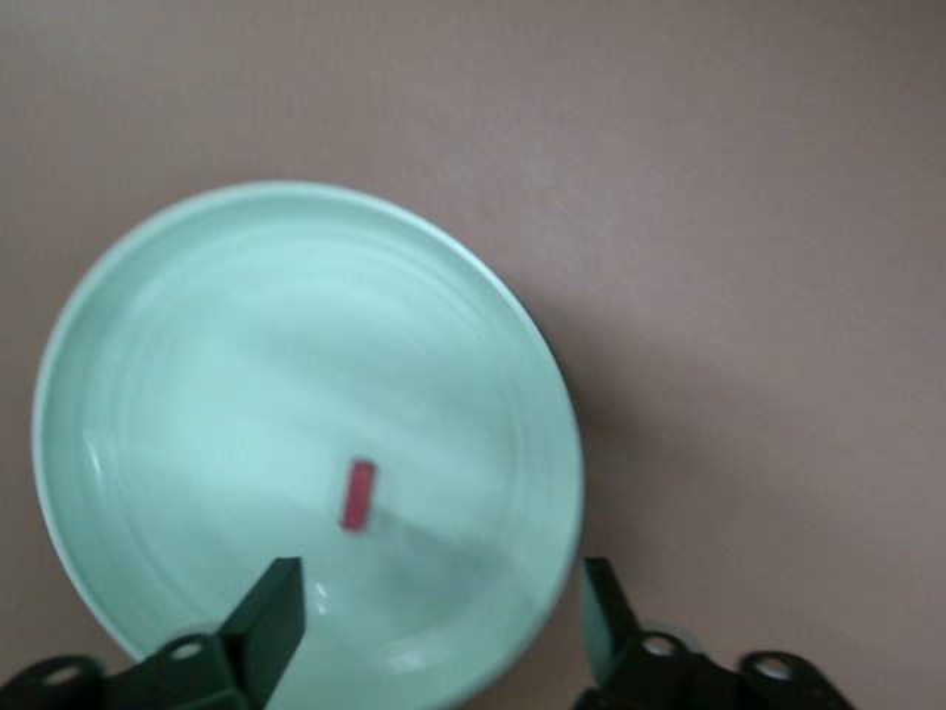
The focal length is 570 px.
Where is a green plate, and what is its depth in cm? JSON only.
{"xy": [178, 296], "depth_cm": 20.6}
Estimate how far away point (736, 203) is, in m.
0.197
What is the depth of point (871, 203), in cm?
19.3
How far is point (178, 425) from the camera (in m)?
0.219
